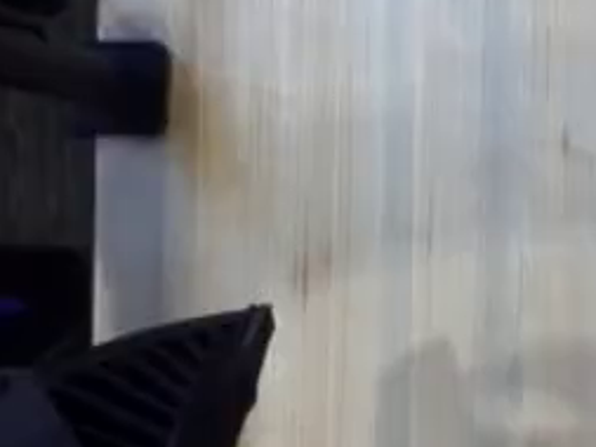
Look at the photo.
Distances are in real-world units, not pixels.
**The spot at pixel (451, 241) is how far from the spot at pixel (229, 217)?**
0.114 metres

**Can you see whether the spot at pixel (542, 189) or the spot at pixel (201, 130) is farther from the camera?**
The spot at pixel (201, 130)

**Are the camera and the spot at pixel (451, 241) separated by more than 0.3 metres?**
Yep

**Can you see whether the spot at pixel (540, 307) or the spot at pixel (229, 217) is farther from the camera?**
The spot at pixel (229, 217)

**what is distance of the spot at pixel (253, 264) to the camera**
0.439 metres

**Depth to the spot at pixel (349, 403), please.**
0.418 metres

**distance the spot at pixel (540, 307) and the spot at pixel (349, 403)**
0.105 metres

